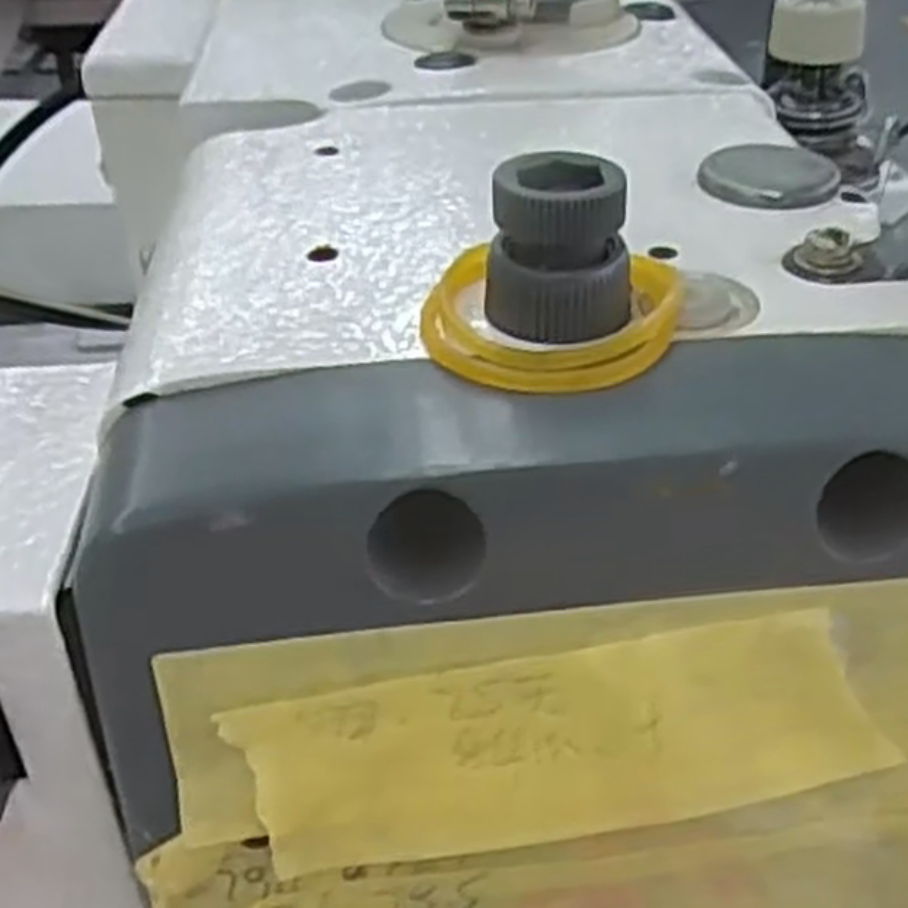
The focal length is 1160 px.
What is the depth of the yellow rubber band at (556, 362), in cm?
13.7
